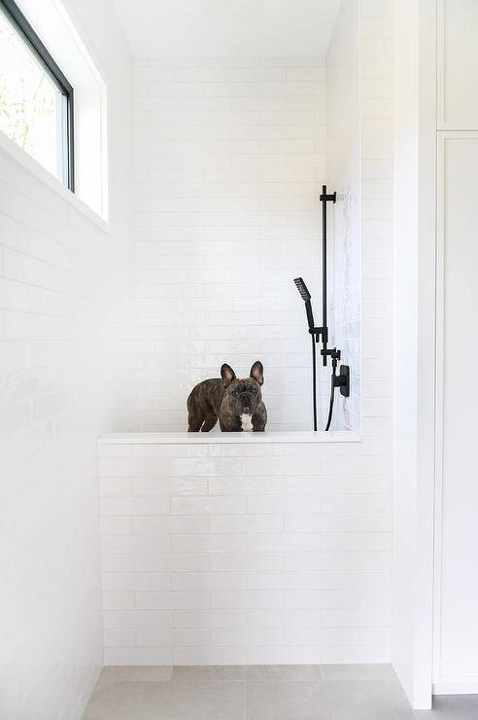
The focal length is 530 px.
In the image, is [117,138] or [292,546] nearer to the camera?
[292,546]

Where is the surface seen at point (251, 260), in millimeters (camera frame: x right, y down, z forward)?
(70, -578, 3076)

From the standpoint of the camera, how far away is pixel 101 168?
2.34m

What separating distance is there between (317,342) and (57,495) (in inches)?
70.9

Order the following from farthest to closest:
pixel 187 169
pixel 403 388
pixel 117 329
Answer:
pixel 187 169
pixel 117 329
pixel 403 388

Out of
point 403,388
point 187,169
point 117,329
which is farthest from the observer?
point 187,169

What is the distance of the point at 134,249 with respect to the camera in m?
3.03

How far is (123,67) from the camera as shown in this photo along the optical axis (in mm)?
2750

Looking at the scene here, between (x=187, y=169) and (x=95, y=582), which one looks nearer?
(x=95, y=582)

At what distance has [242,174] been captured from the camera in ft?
9.98

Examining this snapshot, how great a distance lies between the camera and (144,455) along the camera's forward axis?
210cm

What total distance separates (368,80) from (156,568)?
6.96ft

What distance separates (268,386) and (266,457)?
1.04 m

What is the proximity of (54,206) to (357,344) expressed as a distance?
127 centimetres

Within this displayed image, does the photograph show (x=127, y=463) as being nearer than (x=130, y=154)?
Yes

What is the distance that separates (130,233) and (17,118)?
1196 millimetres

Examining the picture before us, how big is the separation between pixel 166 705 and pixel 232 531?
25.2 inches

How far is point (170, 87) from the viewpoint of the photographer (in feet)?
9.86

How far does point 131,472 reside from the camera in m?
2.10

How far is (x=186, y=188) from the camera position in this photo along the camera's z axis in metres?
3.03

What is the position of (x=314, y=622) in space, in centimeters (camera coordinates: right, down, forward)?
(30, 105, 212)

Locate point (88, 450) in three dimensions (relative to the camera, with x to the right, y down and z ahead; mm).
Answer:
(-561, 339, 1981)

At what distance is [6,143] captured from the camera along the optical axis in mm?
1276
